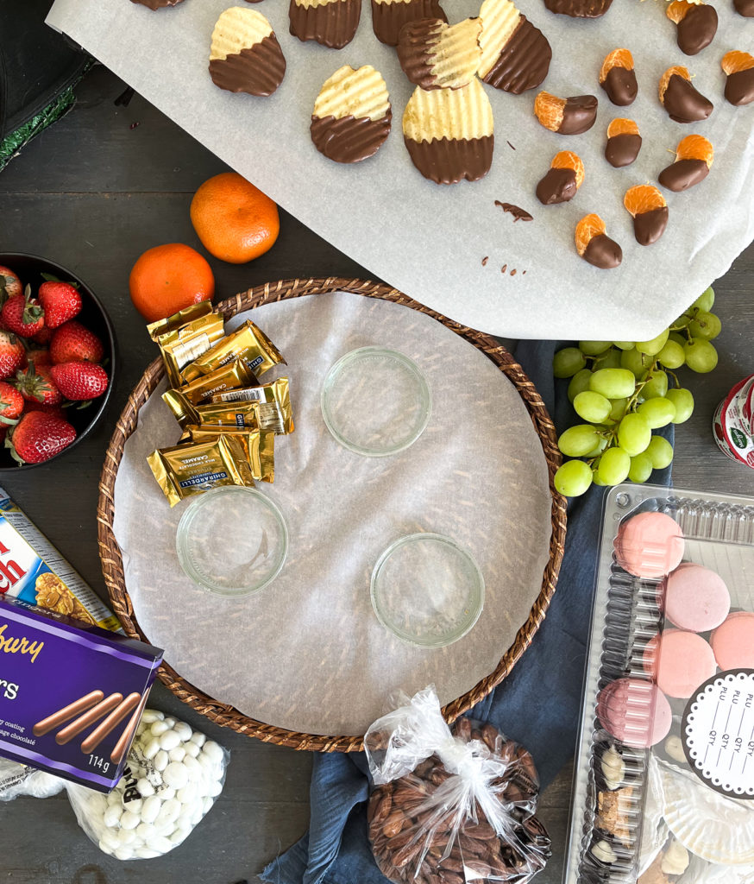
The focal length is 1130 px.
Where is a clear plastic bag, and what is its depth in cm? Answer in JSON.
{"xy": [154, 790], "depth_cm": 83.0}
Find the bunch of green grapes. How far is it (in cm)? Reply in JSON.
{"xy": [631, 400], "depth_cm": 82.0}
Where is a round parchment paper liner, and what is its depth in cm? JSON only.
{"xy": [345, 527], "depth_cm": 83.1}
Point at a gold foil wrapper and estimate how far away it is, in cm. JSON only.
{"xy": [199, 467], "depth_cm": 80.4}
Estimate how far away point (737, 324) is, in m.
0.88
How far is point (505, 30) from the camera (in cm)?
77.3
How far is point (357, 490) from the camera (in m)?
0.83
